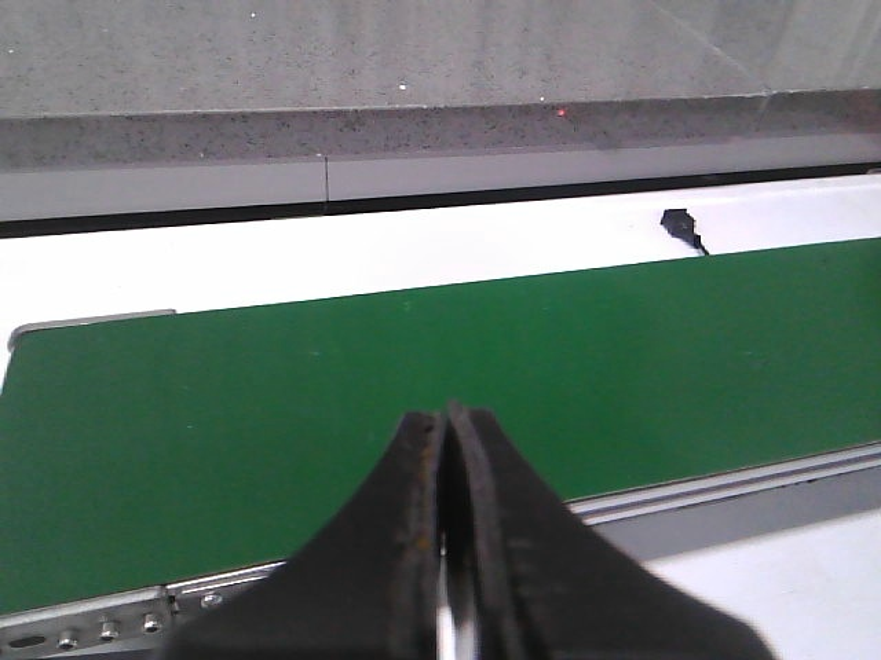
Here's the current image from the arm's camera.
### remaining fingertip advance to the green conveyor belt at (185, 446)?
The axial distance from the jaws to the green conveyor belt at (185, 446) is 6.6 in.

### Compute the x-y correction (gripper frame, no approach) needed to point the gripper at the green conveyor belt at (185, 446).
To center the green conveyor belt at (185, 446) on the tool axis, the gripper moves 4.4 in to the left and 3.8 in down.

